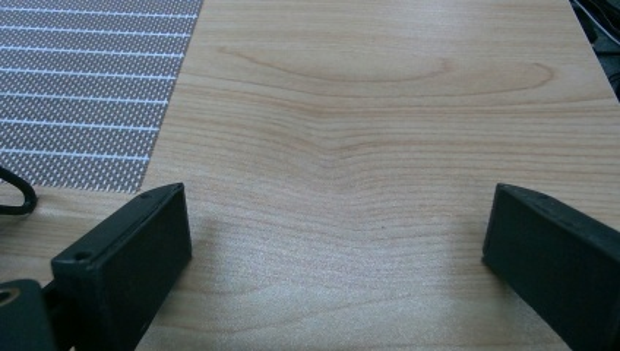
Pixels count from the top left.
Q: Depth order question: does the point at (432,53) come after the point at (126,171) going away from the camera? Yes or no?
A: Yes.
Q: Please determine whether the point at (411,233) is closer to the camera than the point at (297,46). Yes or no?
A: Yes.
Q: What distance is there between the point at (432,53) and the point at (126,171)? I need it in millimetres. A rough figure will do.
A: Roughly 130 millimetres.
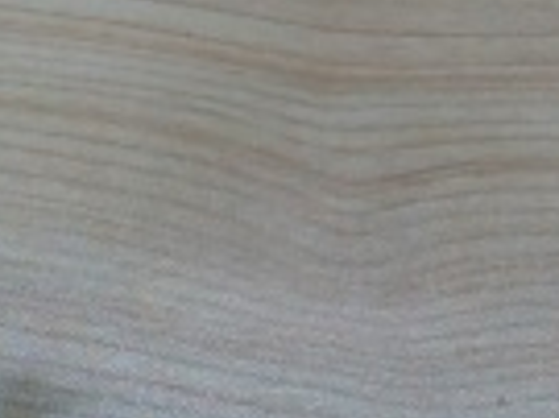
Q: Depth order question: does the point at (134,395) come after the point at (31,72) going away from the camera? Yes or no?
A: No.
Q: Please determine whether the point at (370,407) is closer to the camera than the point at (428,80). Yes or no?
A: Yes.
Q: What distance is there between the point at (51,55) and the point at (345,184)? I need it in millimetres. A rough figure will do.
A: Roughly 45 millimetres.
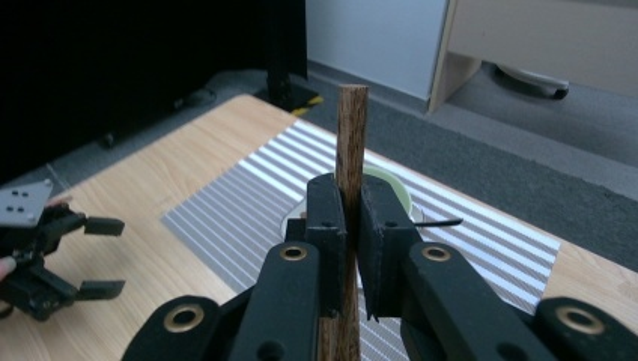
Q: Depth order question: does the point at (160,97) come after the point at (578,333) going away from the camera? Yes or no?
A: Yes.
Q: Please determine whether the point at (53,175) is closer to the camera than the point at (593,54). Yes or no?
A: No.
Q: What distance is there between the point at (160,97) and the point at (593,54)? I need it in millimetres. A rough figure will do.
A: Roughly 1763 millimetres.
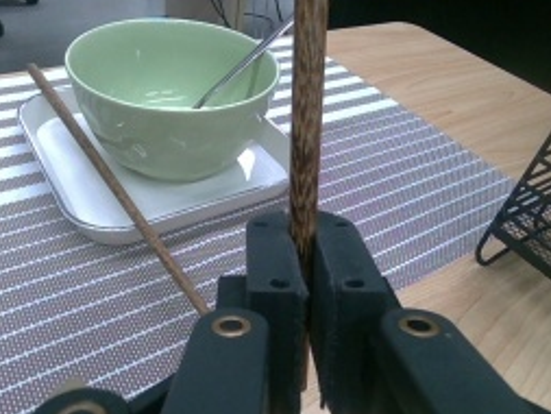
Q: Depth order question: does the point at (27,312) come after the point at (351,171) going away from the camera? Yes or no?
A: No.
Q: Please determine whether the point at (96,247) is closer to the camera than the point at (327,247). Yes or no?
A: No.
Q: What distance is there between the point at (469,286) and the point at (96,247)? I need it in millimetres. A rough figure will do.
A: Roughly 204 millimetres.
